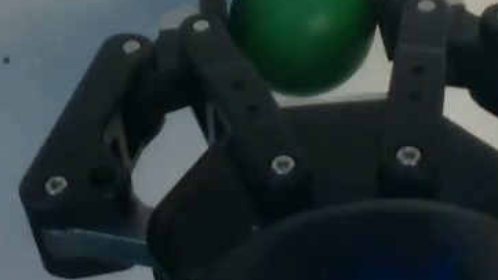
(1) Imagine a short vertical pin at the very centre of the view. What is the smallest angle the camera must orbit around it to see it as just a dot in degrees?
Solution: 37
